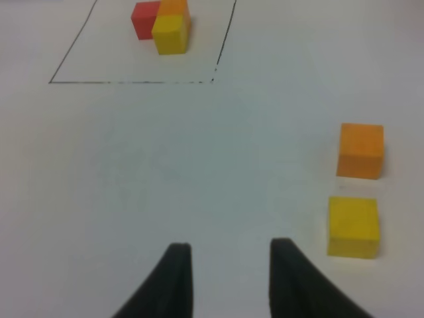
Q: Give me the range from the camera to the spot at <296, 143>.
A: 17.9 inches.
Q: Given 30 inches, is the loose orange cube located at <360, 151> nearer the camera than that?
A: Yes
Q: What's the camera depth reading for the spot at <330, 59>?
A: Depth: 21.0 inches.
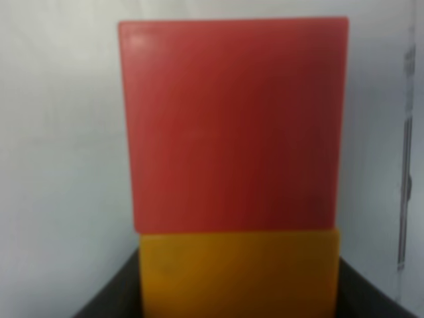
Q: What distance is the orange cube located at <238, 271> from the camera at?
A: Its depth is about 3.4 inches.
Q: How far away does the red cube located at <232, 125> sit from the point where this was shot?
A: That's 3.1 inches.
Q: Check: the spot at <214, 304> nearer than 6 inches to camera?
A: Yes
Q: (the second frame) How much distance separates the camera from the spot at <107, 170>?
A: The spot at <107, 170> sits about 4.4 inches away.
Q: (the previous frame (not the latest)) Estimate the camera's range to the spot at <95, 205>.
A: I'd say 17.6 inches.
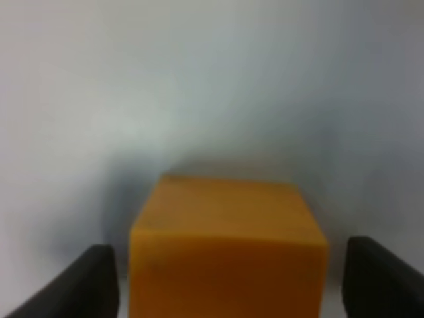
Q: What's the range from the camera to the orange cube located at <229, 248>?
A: About 3.4 inches.
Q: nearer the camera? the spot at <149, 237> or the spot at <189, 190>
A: the spot at <149, 237>
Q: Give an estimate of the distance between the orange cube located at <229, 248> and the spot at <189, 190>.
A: Best guess: 1.0 inches.
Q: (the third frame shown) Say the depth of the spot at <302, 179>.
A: It's about 4.6 inches away.
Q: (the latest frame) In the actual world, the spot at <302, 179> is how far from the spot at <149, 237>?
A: The distance is about 2.1 inches.
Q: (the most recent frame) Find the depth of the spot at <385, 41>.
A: Approximately 4.2 inches.
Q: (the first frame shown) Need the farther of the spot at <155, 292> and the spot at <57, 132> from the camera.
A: I think the spot at <57, 132>.
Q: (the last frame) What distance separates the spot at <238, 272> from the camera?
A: Looks like 3.4 inches.
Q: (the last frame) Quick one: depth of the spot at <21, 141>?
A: 4.5 inches or so.
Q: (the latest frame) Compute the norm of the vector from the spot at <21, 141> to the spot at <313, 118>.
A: About 3.3 inches.
